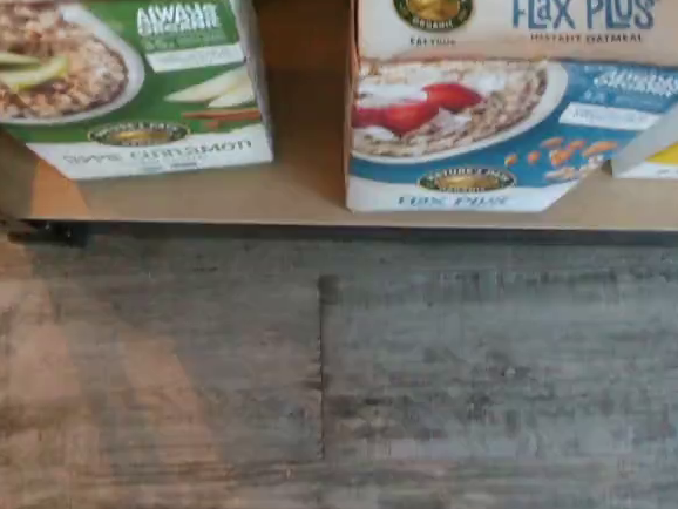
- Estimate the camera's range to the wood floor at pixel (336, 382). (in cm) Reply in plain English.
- Roughly 51.0 centimeters from the viewpoint.
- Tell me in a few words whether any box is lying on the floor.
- No, none on the floor
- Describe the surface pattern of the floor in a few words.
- weathered gray wood grain
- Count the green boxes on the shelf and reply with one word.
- One
